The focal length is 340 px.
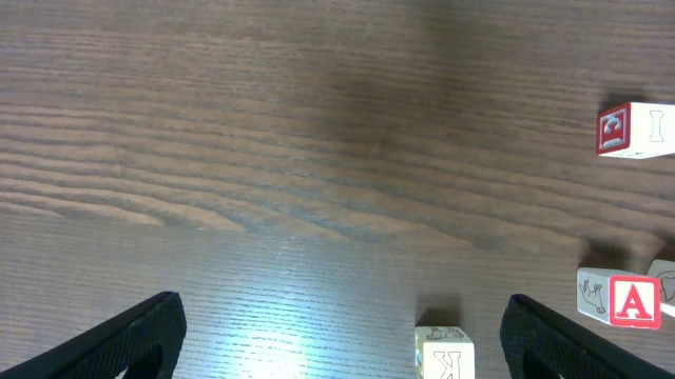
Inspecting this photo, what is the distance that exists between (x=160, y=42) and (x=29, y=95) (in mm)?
107

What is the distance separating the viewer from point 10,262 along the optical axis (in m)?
0.246

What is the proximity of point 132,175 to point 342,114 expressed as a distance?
0.159 meters

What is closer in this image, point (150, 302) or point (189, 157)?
point (150, 302)

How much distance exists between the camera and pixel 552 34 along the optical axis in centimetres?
24.5

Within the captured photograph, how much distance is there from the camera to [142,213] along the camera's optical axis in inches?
9.65

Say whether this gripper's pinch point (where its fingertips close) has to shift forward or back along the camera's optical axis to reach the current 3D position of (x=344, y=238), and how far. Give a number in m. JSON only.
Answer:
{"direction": "forward", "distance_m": 0.144}

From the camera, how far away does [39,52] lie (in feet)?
0.840

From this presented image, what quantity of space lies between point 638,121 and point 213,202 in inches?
11.06

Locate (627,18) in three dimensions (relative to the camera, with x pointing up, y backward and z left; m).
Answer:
(0.124, -0.244, -0.206)

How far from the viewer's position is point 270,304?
238 millimetres

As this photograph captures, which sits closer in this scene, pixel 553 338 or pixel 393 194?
pixel 553 338

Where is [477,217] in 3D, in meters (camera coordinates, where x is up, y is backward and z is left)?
(-0.019, -0.237, -0.095)

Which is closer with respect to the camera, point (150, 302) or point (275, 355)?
point (150, 302)

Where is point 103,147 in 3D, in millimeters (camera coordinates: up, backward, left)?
(31, -249, 174)

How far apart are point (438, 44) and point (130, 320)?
9.76 inches

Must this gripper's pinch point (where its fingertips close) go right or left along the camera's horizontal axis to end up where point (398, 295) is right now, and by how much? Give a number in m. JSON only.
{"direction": "right", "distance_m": 0.041}

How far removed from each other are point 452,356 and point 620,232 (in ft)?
0.485

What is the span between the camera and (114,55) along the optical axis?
0.254 metres

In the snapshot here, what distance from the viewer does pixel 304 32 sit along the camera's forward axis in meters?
0.251

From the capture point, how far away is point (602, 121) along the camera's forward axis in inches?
9.21

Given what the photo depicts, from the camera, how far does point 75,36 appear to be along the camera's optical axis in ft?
0.840

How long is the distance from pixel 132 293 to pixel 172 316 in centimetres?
18.7

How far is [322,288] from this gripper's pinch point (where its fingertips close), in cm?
14.7

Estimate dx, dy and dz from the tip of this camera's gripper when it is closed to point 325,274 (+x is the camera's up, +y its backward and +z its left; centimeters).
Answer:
(-2.5, -14.3, 1.0)
